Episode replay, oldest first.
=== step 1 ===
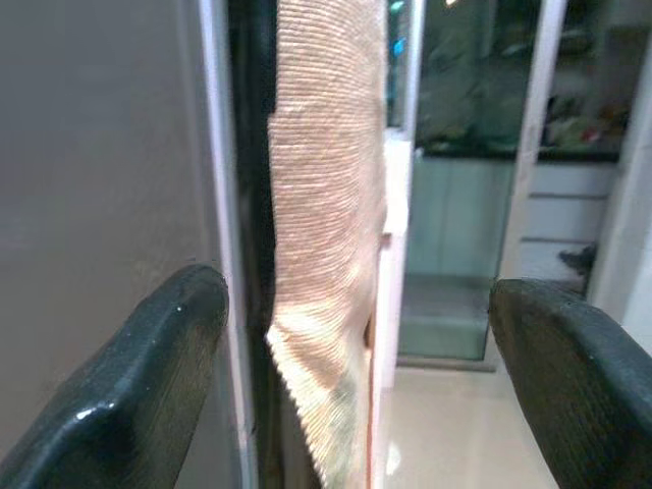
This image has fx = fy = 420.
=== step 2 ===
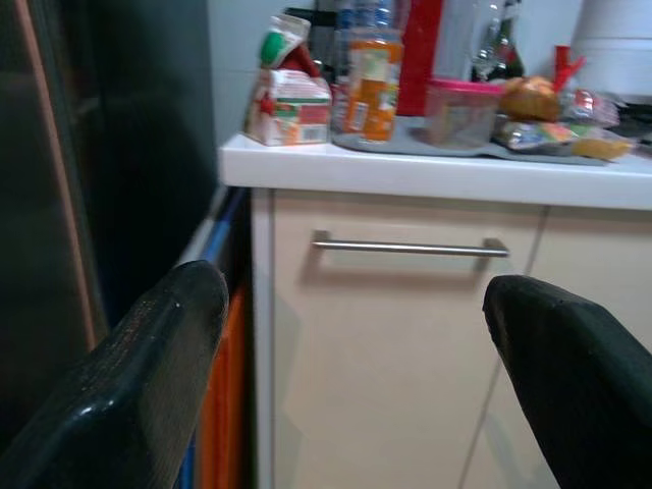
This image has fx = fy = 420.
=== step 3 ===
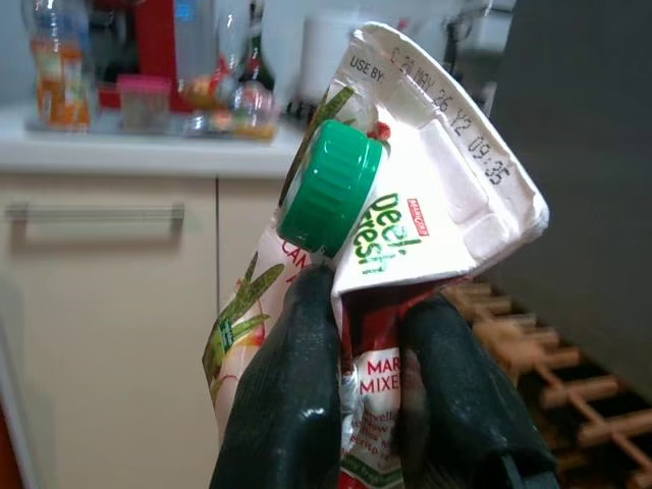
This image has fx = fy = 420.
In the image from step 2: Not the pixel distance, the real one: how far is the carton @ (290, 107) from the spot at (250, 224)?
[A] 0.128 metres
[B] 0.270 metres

A

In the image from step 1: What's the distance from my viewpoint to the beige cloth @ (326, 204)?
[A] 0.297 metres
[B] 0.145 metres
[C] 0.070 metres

B

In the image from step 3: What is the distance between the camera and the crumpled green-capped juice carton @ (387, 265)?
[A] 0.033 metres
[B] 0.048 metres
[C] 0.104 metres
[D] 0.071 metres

D

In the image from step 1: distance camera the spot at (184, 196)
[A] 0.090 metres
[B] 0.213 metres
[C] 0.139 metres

C

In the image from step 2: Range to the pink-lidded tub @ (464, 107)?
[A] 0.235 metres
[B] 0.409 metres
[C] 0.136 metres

B

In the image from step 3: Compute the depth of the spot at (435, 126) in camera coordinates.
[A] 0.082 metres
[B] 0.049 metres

A

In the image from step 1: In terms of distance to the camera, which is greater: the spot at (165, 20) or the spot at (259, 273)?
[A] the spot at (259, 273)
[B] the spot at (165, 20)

A

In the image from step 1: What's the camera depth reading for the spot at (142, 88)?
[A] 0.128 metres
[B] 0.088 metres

A

